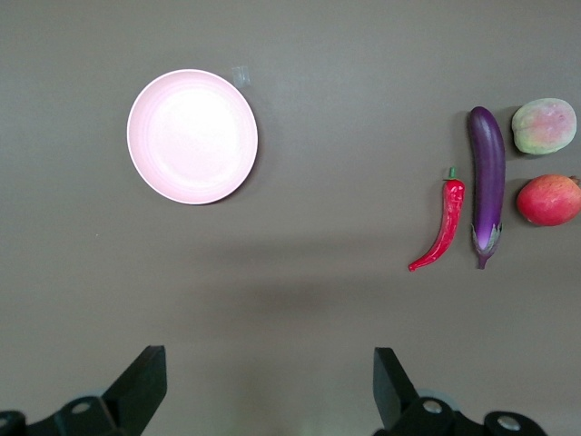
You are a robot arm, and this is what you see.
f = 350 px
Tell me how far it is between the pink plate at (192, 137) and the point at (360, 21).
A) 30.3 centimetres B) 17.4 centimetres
A

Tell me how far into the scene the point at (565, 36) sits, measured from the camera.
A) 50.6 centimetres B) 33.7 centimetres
A

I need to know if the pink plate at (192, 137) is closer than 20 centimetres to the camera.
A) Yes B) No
B

